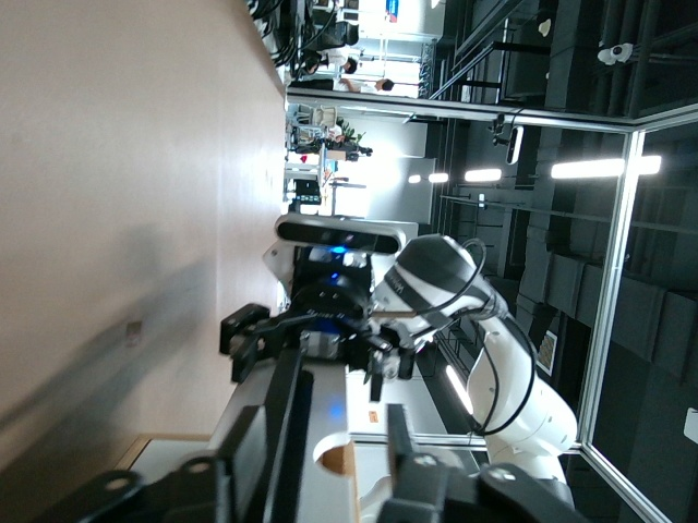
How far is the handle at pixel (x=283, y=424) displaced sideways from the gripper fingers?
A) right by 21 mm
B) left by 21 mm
B) left by 21 mm

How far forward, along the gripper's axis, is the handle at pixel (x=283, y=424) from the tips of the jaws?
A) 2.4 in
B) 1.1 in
B) 1.1 in

